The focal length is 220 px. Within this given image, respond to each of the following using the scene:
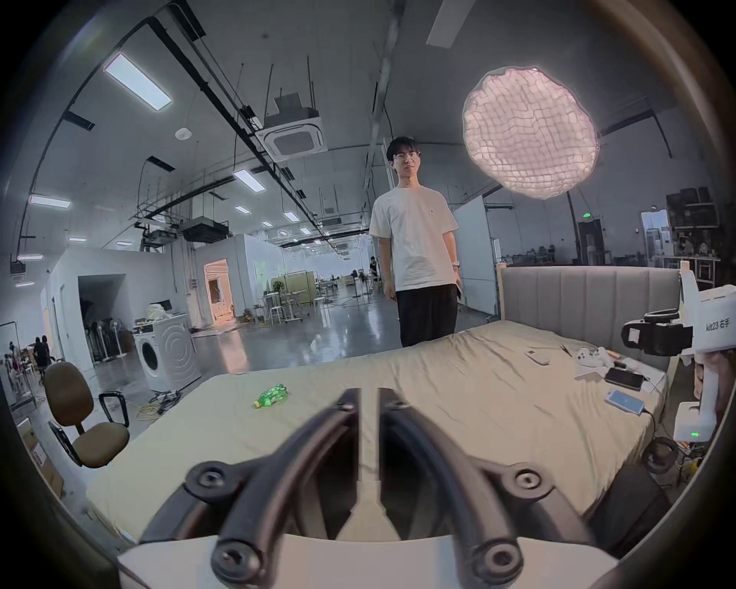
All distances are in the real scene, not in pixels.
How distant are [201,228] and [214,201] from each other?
49.63 inches

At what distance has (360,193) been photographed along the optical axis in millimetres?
8111

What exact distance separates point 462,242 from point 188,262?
8.296 metres

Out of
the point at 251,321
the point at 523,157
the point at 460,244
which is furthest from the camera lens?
the point at 251,321

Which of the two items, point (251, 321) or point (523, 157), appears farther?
point (251, 321)

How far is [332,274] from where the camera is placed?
7.468 meters

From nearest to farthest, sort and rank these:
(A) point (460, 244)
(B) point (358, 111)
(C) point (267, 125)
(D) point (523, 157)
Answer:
1. (D) point (523, 157)
2. (C) point (267, 125)
3. (A) point (460, 244)
4. (B) point (358, 111)

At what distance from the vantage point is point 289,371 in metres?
1.137

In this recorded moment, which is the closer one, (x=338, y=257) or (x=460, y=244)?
(x=460, y=244)

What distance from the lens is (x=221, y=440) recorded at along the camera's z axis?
20.71 inches

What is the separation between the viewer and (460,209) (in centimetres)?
332.2

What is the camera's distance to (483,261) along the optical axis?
299.0 centimetres

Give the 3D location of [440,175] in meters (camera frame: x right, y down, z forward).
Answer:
(2.628, -4.369, 6.938)

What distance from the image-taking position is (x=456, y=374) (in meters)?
0.816

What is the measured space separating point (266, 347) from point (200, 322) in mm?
4743

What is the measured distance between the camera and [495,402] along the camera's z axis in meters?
0.572

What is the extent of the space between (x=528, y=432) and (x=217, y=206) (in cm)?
876.3

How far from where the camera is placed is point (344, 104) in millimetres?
4048

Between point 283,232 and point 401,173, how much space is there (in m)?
7.453

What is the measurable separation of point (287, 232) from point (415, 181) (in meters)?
7.449

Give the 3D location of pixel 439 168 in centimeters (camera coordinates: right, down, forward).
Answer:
(258.2, -461.7, 679.3)

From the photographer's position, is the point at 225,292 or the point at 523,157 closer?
the point at 523,157

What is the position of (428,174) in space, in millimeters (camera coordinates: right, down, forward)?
(2148, -4318, 6859)
